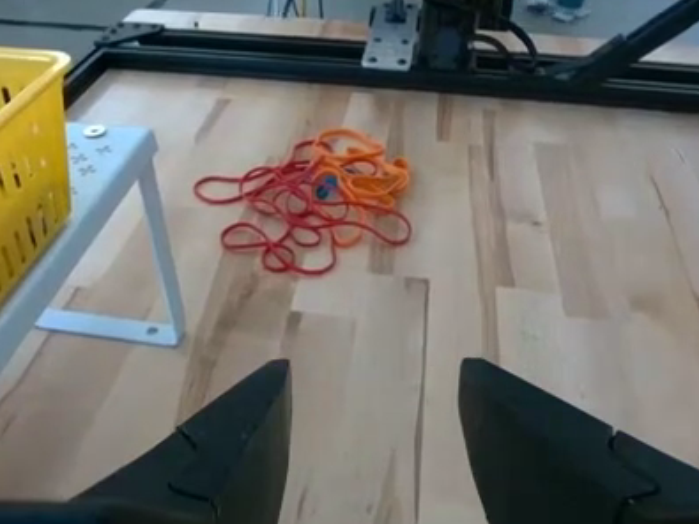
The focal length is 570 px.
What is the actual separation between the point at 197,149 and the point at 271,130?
0.236 ft

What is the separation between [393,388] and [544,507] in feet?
0.834

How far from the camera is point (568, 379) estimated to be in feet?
1.096

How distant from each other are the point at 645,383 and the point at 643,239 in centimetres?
13.8

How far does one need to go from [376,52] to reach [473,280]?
12.90 inches

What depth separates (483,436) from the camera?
0.306 ft

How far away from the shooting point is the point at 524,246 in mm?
422

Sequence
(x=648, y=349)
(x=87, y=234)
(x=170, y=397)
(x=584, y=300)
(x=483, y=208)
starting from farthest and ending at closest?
(x=483, y=208)
(x=584, y=300)
(x=648, y=349)
(x=170, y=397)
(x=87, y=234)

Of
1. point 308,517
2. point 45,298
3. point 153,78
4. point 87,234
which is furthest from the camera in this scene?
point 153,78

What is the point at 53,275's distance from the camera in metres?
0.197

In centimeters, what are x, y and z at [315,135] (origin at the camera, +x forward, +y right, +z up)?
(53.0, -3.2, 11.6)

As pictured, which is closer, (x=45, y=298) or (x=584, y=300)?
(x=45, y=298)

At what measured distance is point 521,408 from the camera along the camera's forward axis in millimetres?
83

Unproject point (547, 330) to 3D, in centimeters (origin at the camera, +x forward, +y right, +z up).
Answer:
(36.2, 12.3, -4.3)

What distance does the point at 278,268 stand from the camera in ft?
1.292

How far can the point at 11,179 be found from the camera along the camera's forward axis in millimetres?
164

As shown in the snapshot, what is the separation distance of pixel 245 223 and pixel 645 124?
39.7 cm

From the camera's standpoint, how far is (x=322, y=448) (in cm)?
29.5

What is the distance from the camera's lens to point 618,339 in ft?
1.177

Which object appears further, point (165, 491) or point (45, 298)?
point (45, 298)

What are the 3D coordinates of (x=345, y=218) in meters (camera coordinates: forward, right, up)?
(0.437, -0.003, 0.033)

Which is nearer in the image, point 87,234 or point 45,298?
point 45,298
